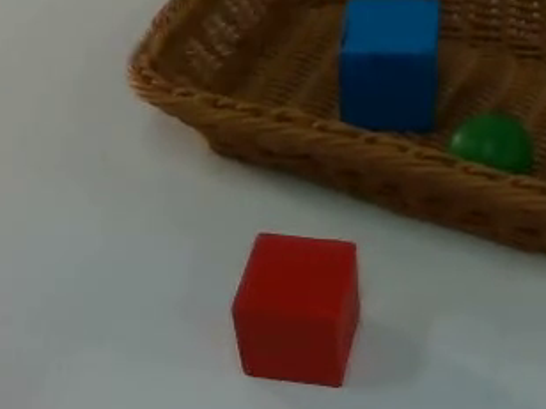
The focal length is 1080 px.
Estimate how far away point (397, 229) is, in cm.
56.7
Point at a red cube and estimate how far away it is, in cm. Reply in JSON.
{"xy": [296, 307], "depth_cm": 46.3}
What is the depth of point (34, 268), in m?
0.565
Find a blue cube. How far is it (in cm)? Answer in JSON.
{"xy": [387, 64], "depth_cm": 55.5}
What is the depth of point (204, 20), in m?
0.616
